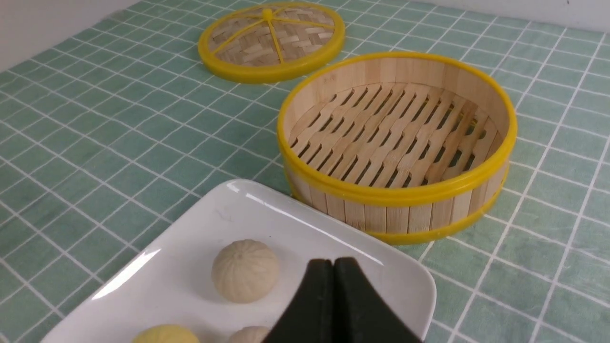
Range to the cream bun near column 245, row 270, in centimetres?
33.0

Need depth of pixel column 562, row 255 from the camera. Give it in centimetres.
35.3

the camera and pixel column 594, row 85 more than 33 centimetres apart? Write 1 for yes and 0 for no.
1

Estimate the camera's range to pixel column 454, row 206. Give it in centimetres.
35.5

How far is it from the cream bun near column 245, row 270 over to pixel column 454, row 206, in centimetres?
17.6

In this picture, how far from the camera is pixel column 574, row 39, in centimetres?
58.3

